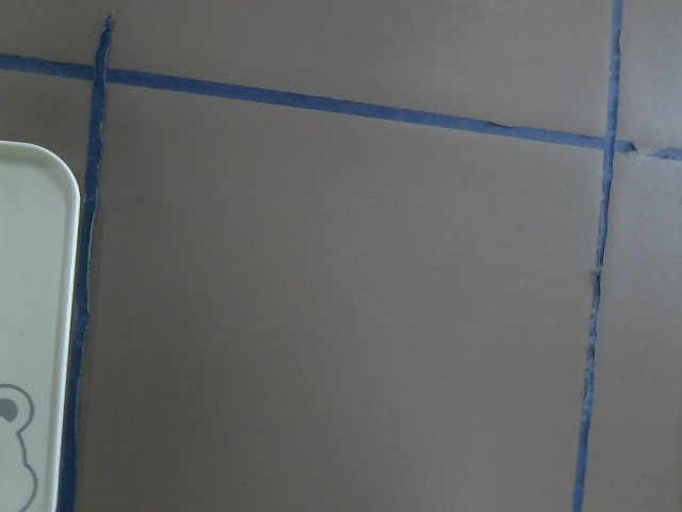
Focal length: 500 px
Looking at pixel (51, 161) and pixel (449, 109), the camera sits closer to pixel (51, 161).
The distance between the lens and pixel (252, 460) is 36.1 cm.
Out of pixel (590, 69) and pixel (98, 280), the one further from the camera is pixel (590, 69).
Taking depth into account, pixel (590, 69) and pixel (279, 317) are 33.0 cm apart.
